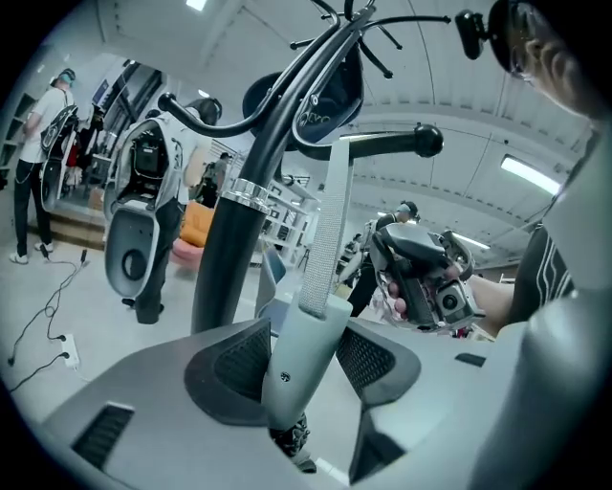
(1) What's the distance to the black peg @ <392, 144> from the camera position?
Solution: The black peg @ <392, 144> sits about 71 millimeters away.
